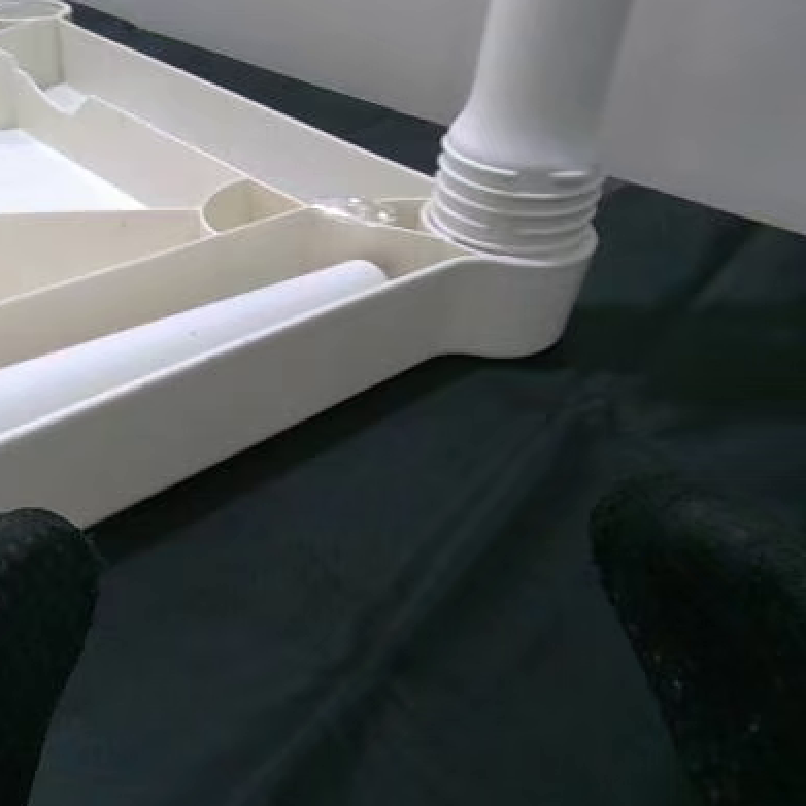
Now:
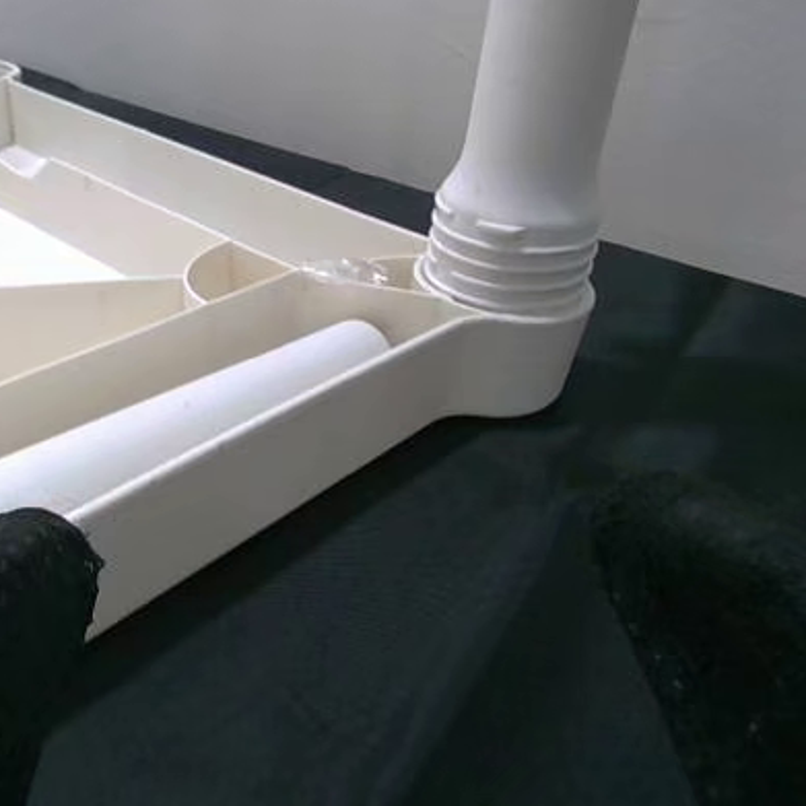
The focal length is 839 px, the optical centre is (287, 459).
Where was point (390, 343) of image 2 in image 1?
[387, 278]
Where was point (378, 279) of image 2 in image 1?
[384, 218]
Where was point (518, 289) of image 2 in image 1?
[519, 232]
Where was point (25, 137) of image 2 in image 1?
[72, 75]
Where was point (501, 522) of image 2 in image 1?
[485, 453]
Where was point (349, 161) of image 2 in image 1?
[390, 107]
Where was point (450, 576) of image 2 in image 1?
[428, 497]
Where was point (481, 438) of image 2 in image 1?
[478, 375]
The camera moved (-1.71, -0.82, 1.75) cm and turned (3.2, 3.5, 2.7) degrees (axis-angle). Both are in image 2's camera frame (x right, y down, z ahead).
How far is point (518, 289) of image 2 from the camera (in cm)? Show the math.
Match in image 1: (519, 232)
Lens distortion: small
Corrected for the turn = (519, 232) rotated by (-3.2, -3.5, -2.7) degrees = (452, 275)
Parallax in x = 452 - 518 = -66 px
Pixels from centre = 452 - 287 = 165 px
Depth = (focal length × move right - pixels from centre × move ahead) / parallax = (839 × (-1.71) - 165 × 1.75) / (-66) = (-1434.69 - 288.75) / (-66) = -1723.44 / (-66) = 26.1 cm
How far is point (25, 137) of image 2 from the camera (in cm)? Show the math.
Match in image 1: (72, 75)
Lens distortion: small
Corrected for the turn = (72, 75) rotated by (-3.2, -3.5, -2.7) degrees = (5, 136)
Parallax in x = 5 - 25 = -20 px
Pixels from centre = 5 - 287 = -282 px
Depth = (focal length × move right - pixels from centre × move ahead) / parallax = (839 × (-1.71) - (-282) × 1.75) / (-20) = (-1434.69 - (-493.5)) / (-20) = -941.19 / (-20) = 47.1 cm
